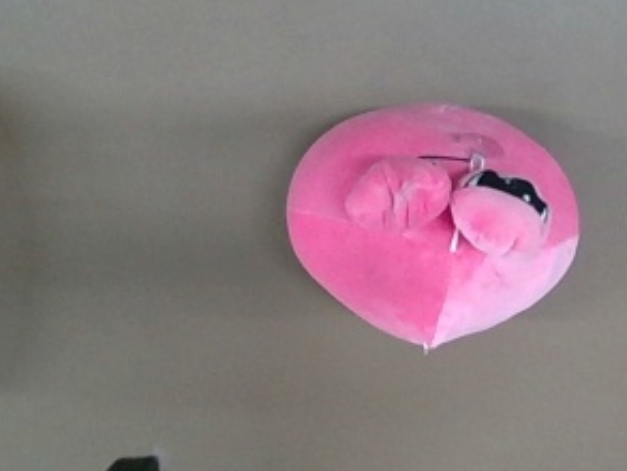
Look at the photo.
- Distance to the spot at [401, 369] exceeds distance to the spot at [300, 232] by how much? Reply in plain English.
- The front-to-back separation from the spot at [300, 232] back to the spot at [401, 369] is 11.1cm.
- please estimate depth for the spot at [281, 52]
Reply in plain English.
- The spot at [281, 52] has a depth from the camera of 60.2cm.
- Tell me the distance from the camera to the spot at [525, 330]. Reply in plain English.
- The camera is separated from the spot at [525, 330] by 62.4cm.
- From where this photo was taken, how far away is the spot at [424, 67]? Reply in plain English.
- The range from the camera to the spot at [424, 67] is 58.6cm.
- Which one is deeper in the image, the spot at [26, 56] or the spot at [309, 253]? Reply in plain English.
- Out of the spot at [309, 253] and the spot at [26, 56], the one further from the camera is the spot at [26, 56].
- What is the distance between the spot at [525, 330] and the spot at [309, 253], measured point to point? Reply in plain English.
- The spot at [525, 330] and the spot at [309, 253] sit about 19.6cm from each other.
